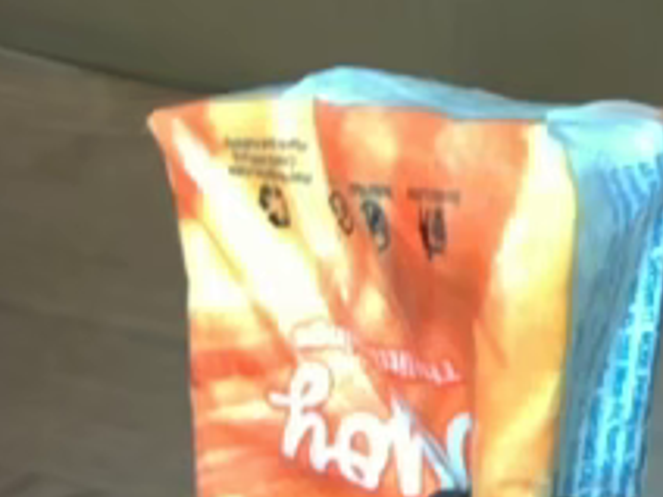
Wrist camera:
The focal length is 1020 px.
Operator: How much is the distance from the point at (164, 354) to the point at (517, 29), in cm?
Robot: 26.7 cm
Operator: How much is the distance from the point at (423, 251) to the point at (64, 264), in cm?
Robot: 57.2 cm
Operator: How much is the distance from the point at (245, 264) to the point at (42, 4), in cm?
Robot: 64.0 cm
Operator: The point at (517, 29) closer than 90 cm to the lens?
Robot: yes
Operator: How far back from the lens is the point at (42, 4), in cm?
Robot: 71.0 cm
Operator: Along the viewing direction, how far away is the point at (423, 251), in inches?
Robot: 3.9 in
